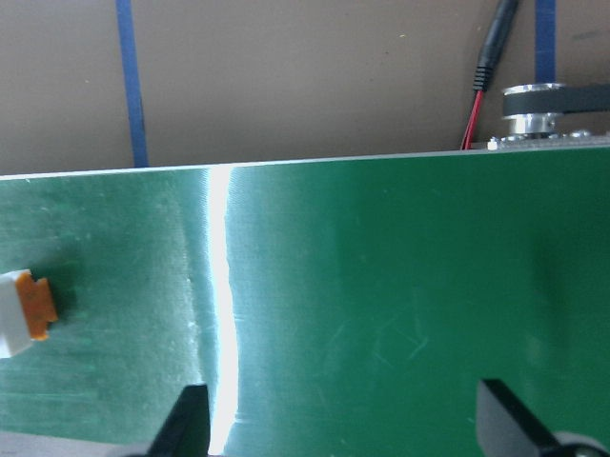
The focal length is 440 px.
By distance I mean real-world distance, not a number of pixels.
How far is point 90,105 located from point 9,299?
13.5 centimetres

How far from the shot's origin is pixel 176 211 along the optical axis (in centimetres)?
21.6

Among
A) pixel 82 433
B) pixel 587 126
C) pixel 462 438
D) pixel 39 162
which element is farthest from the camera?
pixel 39 162

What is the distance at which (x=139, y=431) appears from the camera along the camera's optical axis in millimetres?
239

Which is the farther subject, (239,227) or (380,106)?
(380,106)

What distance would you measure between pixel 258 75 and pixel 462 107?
4.67 inches

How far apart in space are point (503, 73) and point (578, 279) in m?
0.117

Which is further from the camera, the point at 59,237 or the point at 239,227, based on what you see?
the point at 59,237

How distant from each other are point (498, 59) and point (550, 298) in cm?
13.0

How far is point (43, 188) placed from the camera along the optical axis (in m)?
0.228

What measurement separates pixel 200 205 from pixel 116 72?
0.130 m

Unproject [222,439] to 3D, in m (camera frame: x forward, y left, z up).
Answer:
(0.229, 0.045, -0.110)

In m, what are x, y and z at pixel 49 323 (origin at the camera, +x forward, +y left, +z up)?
(0.241, 0.142, -0.052)

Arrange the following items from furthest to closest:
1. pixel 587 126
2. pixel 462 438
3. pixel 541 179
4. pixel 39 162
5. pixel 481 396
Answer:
pixel 39 162 → pixel 587 126 → pixel 462 438 → pixel 541 179 → pixel 481 396

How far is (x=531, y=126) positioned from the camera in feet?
0.652

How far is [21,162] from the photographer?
1.001ft

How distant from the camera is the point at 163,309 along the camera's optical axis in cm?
22.6

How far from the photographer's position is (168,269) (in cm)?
22.2

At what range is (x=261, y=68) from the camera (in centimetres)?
26.1

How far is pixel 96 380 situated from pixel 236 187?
13.5 centimetres

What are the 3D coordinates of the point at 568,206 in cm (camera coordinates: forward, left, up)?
(18.0, -10.6, 0.9)

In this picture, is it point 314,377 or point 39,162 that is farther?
point 39,162

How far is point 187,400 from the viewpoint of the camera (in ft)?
0.431
